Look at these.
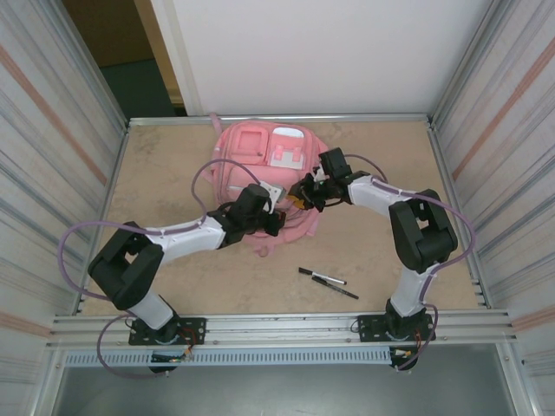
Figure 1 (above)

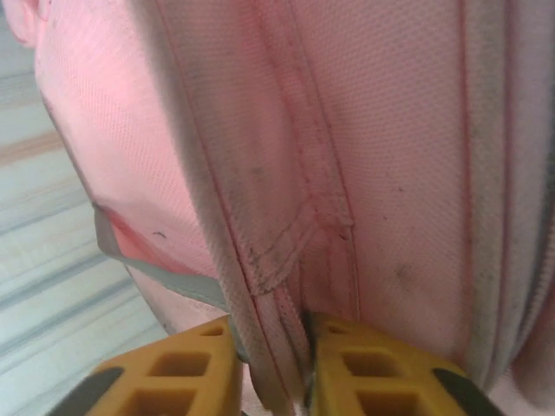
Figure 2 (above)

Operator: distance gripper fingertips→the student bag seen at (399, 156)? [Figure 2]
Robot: 5.7 cm
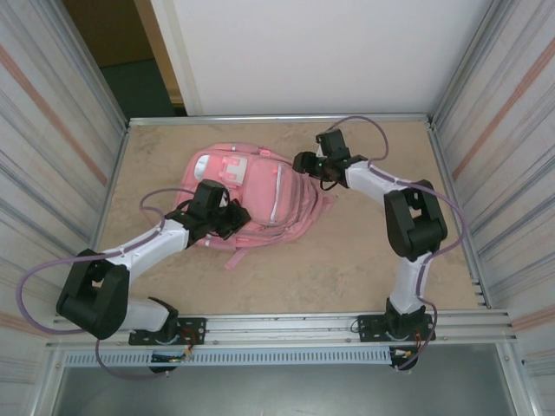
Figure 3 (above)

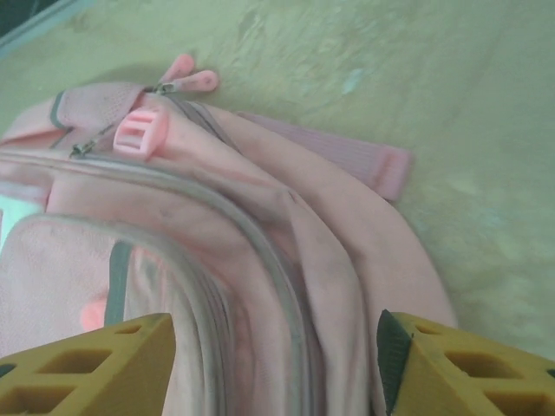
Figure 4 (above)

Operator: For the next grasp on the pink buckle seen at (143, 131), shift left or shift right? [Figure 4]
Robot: left
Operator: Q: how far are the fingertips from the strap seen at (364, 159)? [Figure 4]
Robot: 10.9 cm
